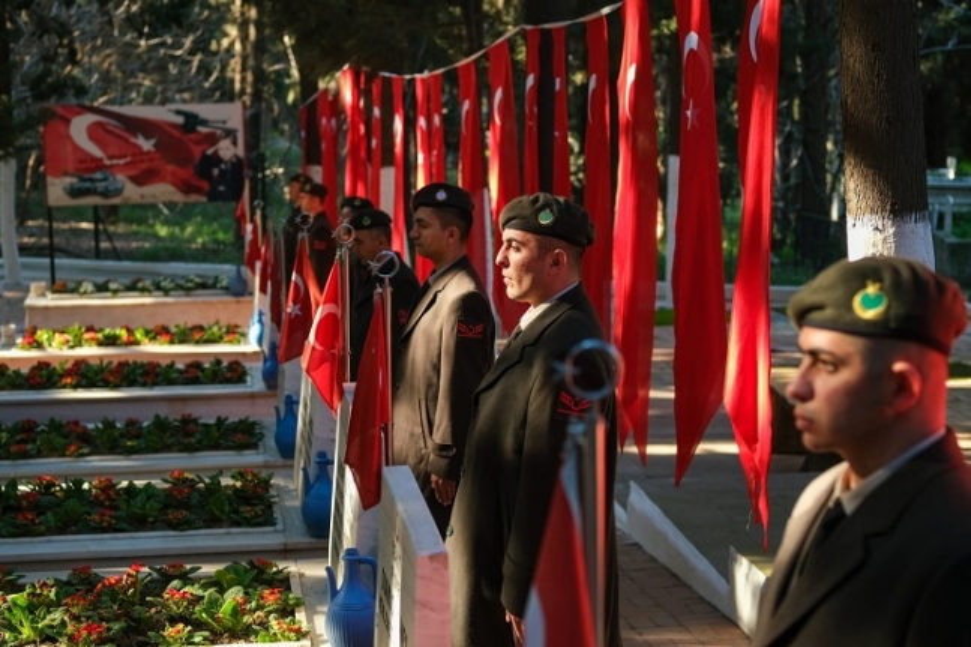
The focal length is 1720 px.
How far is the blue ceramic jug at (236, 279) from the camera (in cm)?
2048.4
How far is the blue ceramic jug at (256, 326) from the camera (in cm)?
1657.8
